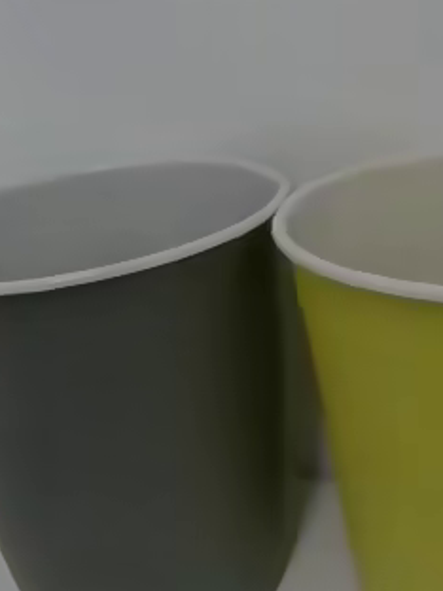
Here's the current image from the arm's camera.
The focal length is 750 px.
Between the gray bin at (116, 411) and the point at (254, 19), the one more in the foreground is the gray bin at (116, 411).
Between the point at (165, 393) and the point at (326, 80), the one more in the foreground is the point at (165, 393).
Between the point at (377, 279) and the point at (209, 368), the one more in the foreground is the point at (377, 279).
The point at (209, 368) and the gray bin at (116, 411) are 4.4 cm apart.
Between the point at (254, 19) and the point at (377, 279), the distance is 22.1 cm.
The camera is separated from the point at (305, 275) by 27.5 cm.
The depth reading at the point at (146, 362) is 31.0 cm.
